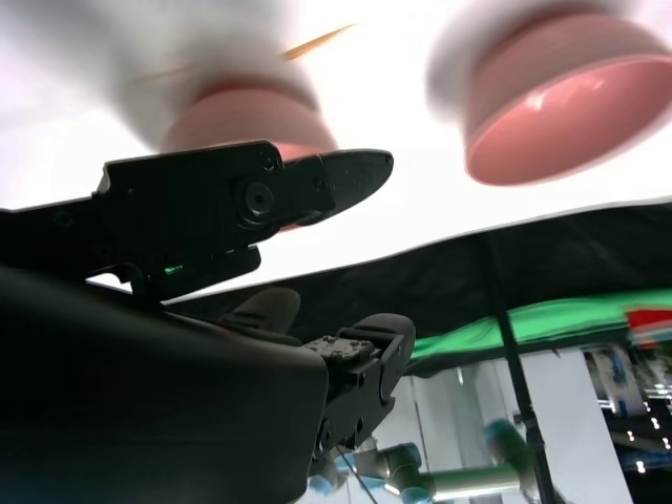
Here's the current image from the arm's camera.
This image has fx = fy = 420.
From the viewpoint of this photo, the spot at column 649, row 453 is 11.9 feet away.
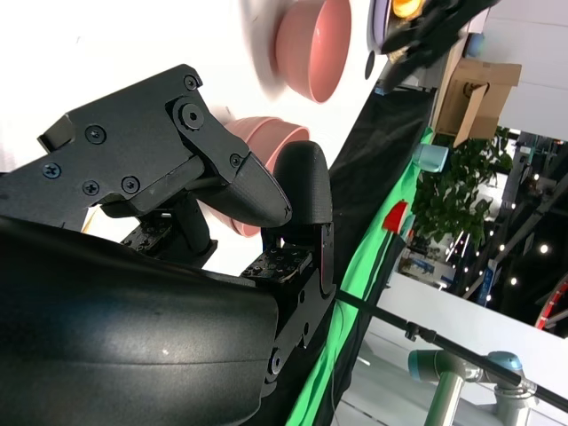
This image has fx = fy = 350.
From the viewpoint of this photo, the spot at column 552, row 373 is 4.9 feet away.
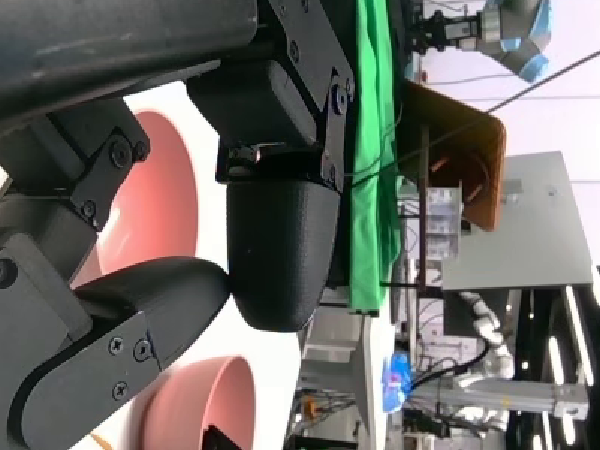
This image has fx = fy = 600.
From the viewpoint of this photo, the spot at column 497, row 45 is 4.5 feet away.
